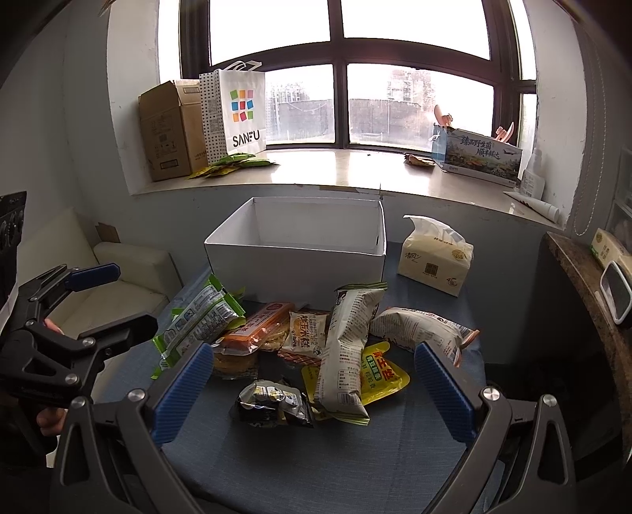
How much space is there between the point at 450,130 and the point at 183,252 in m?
1.036

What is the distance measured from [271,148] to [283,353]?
104.8 cm

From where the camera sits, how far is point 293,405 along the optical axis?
228mm

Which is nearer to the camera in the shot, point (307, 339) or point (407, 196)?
point (307, 339)

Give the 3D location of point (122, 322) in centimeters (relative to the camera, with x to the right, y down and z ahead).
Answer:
(-11.0, 2.8, 10.8)

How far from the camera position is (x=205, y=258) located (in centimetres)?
81.8

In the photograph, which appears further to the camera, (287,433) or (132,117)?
(132,117)

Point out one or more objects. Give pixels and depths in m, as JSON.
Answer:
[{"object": "snacks", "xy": [316, 340], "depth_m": 0.308}, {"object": "white box", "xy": [296, 253], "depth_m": 0.361}]

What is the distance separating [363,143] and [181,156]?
0.767 metres

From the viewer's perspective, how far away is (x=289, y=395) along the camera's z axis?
0.240 metres

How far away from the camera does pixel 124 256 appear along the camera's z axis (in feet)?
2.786

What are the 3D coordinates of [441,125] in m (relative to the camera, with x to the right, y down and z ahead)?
(0.456, -0.521, 0.649)

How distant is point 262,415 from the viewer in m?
0.219

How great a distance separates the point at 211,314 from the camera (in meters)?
0.316

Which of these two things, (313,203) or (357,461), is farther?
(313,203)

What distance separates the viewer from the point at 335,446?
23.3 centimetres

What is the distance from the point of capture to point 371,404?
27.3 cm

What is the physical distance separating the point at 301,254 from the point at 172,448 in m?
0.338
